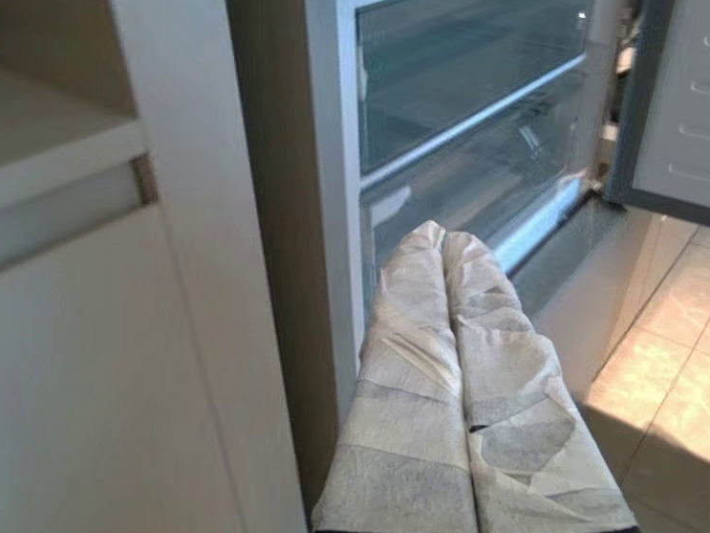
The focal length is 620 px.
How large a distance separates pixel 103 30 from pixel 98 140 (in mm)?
59

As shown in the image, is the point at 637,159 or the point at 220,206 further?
the point at 637,159

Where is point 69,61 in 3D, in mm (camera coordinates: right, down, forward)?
(-163, -117, 367)

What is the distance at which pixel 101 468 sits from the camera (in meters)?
0.37

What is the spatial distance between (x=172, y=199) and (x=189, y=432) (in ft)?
0.52

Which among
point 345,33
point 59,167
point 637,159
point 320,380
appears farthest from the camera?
point 637,159

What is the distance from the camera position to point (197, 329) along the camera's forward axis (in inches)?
15.56

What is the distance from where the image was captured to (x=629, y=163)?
821 mm

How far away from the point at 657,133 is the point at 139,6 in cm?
68.3

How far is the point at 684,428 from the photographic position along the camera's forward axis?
141.0 centimetres

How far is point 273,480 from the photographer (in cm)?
52.4

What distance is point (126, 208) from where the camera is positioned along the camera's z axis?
13.64 inches

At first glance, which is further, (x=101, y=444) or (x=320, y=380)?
(x=320, y=380)

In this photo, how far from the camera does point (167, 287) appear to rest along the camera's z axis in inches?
14.31

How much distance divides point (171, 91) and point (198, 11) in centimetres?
4.7

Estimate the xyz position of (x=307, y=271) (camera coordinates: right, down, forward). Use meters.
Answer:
(-0.038, 0.004, 0.512)

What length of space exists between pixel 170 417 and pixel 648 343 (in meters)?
1.49

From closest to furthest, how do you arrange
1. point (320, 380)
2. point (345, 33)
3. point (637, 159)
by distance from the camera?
point (345, 33) → point (320, 380) → point (637, 159)

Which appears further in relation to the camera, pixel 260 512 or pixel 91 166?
pixel 260 512

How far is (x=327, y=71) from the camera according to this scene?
1.377ft

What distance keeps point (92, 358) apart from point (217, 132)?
0.15 metres

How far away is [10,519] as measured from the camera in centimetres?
33.9

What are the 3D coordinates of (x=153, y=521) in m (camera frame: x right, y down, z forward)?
(-0.135, 0.171, 0.419)
